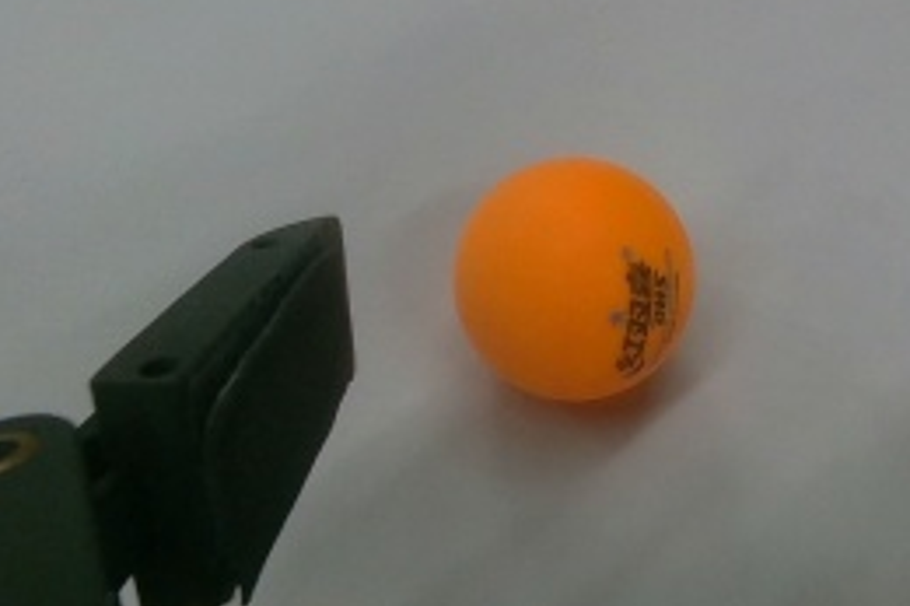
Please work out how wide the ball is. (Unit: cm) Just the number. 3.7
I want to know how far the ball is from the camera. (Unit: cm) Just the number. 11.0
